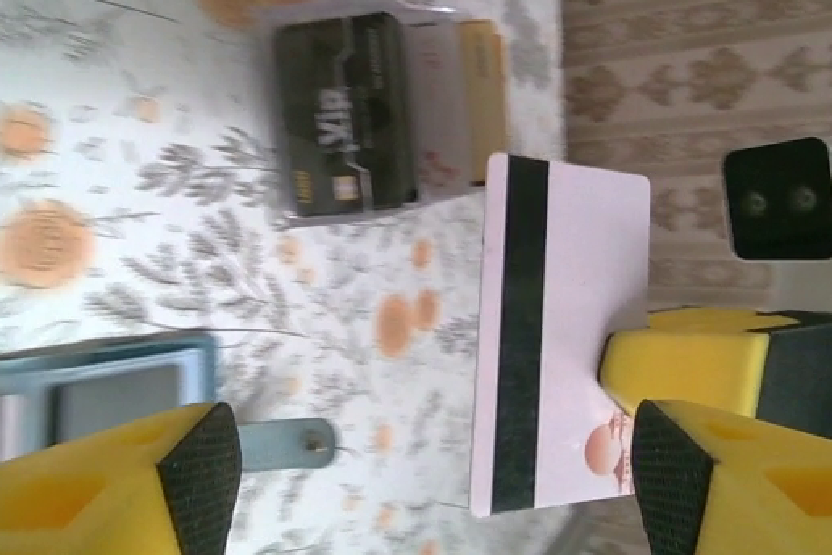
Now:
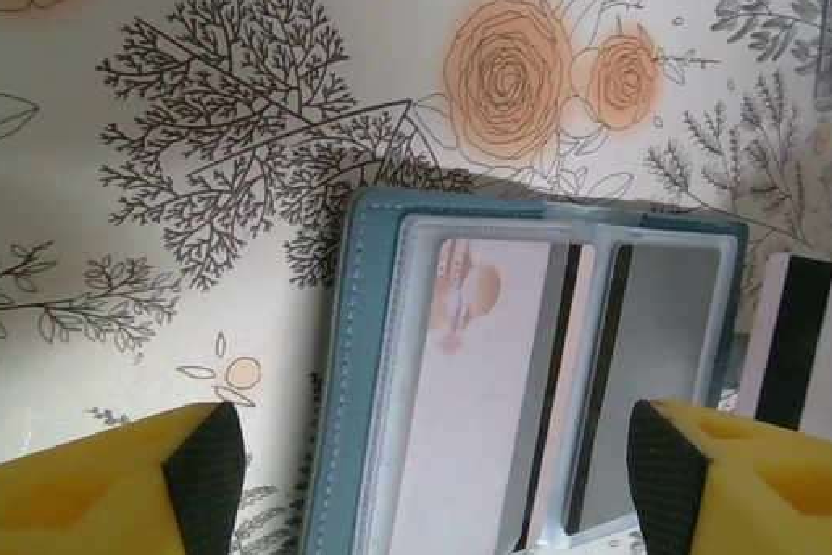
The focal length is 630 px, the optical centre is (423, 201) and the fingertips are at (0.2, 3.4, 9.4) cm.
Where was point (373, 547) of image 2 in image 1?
out of view
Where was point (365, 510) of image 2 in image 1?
out of view
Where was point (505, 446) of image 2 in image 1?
out of view
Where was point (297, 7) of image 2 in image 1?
out of view
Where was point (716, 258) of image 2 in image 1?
[174, 372]
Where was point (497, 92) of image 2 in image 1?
out of view
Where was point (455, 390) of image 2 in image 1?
out of view
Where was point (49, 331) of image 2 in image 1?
out of view
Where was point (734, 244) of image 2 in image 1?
[199, 354]
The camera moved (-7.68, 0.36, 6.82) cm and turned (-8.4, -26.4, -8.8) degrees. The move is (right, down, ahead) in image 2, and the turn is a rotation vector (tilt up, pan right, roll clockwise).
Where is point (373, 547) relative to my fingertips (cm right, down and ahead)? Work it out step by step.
In image 1: out of view, so can't triangulate
Depth by eye ≈ 13.9 cm
Right of the camera = (x − centre x) × depth / focal length = (373 − 423) × 13.9 / 630 = -1.1 cm
Down from the camera = (y − centre y) × depth / focal length = (547 − 201) × 13.9 / 630 = 7.6 cm
From the fingertips = (right, down, depth) − fingertips = (-1.1, 7.6, 13.9) − (0.2, 3.4, 9.4) = (-1.3, 4.2, 4.5) cm
Between the fingers? no
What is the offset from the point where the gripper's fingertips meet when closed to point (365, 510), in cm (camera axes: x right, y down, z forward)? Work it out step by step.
In image 1: out of view, so can't triangulate
Depth by eye ≈ 13.6 cm
Right of the camera = (x − centre x) × depth / focal length = (365 − 423) × 13.6 / 630 = -1.3 cm
Down from the camera = (y − centre y) × depth / focal length = (510 − 201) × 13.6 / 630 = 6.7 cm
From the fingertips = (right, down, depth) − fingertips = (-1.3, 6.7, 13.6) − (0.2, 3.4, 9.4) = (-1.5, 3.3, 4.2) cm
Between the fingers? no
